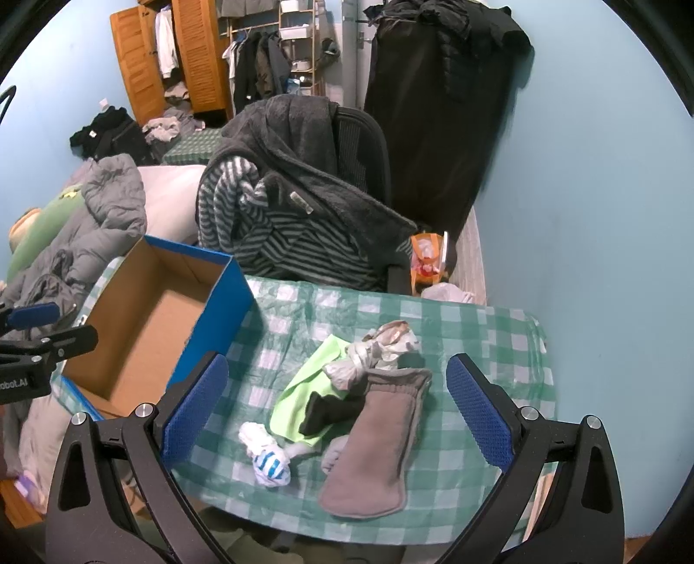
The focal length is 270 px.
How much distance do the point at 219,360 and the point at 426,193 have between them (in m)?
1.10

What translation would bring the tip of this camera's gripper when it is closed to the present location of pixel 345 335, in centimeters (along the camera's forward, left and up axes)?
(27.5, -1.3, -4.7)

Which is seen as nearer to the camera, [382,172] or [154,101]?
[382,172]

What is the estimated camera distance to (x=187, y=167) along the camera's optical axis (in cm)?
122.0

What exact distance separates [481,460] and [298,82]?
220.3cm

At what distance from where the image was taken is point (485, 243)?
0.84 metres

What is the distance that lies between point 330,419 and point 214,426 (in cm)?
17.6

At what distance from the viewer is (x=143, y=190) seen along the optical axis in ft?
3.63

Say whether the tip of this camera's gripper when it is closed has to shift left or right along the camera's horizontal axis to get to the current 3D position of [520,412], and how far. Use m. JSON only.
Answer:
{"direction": "right", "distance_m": 0.058}

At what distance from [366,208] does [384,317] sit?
22.1 cm

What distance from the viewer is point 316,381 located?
14.16 inches

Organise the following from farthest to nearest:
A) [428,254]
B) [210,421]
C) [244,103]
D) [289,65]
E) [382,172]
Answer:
[244,103] → [289,65] → [428,254] → [382,172] → [210,421]

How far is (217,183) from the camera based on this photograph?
0.52 metres

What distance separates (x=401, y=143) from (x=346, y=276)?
1.932 ft

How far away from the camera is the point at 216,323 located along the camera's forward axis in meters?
0.34

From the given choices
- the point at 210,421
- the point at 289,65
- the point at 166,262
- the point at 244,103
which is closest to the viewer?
the point at 210,421

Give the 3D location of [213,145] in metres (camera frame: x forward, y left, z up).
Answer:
(1.531, 0.839, 0.923)

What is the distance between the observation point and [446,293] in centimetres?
80.9

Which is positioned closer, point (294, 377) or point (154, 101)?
point (294, 377)

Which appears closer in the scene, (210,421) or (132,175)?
(210,421)

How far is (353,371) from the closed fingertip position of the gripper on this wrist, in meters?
0.21

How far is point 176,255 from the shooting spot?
40.2 centimetres

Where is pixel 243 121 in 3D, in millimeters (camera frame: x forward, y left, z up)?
(507, 211, 363)

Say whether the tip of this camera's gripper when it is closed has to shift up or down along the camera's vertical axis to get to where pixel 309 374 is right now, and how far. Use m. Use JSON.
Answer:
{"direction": "down", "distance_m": 0.096}

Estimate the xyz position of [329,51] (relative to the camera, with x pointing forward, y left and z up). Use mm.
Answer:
(1522, 48, 1791)

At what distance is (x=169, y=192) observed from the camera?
1.07 metres

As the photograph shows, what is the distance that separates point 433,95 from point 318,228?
628 millimetres
